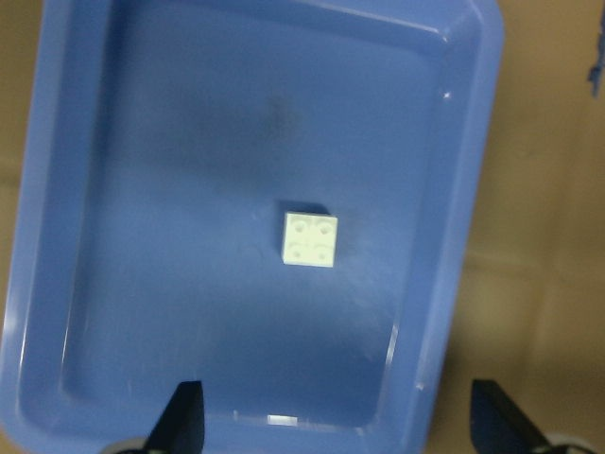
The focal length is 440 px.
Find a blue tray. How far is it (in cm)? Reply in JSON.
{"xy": [190, 122], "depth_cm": 28.2}
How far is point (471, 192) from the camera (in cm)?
27.7
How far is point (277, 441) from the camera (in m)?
0.290
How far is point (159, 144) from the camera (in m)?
0.280
